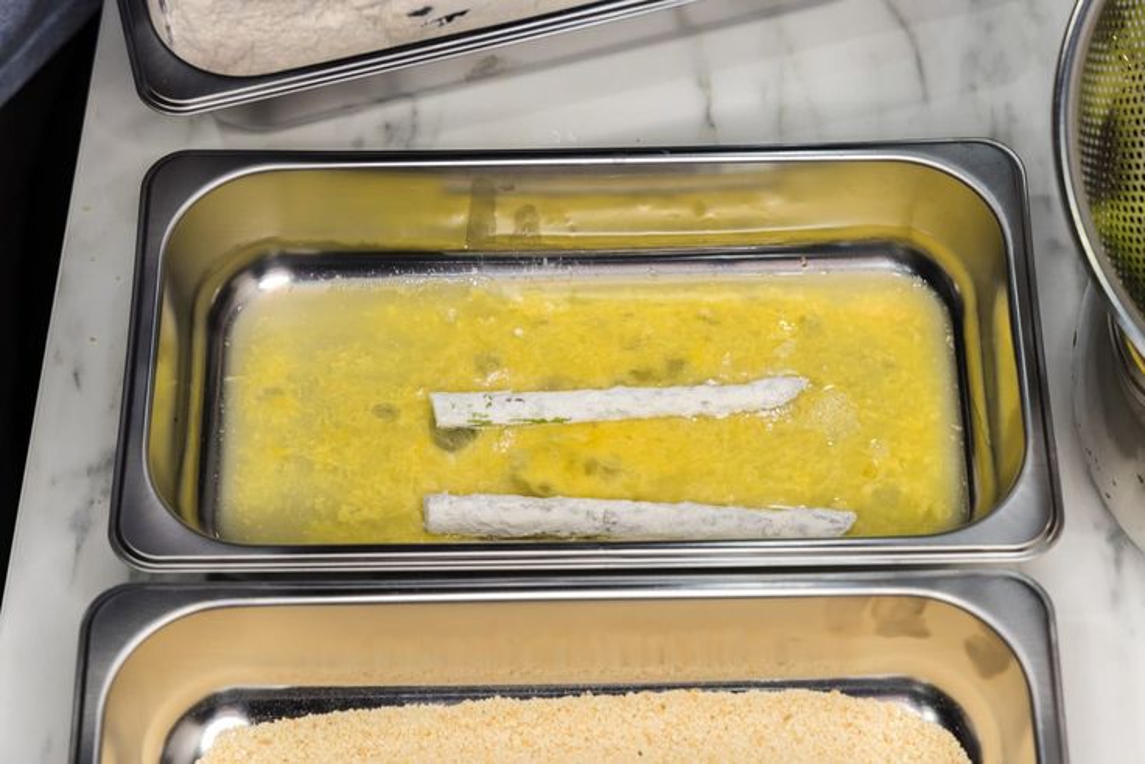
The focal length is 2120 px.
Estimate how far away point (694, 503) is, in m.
0.770
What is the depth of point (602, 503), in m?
0.767
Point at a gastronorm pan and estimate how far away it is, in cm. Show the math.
Location: (579, 220)
Edge pixels: (136, 321), (1030, 305)
Size in pixels = √((1030 - 136)² + (321 - 305)²) = 894 px
True size ≈ 33.4 cm
Distance = focal length × true size / size in pixels = 2120 × 33.4 / 894 = 79.2 cm
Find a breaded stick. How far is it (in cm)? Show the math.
Location: (623, 518)
Edge pixels: (427, 515), (850, 525)
Size in pixels = √((850 - 427)² + (525 - 515)²) = 423 px
True size ≈ 15.3 cm
Distance = focal length × true size / size in pixels = 2120 × 15.3 / 423 = 76.7 cm
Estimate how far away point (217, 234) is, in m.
0.802
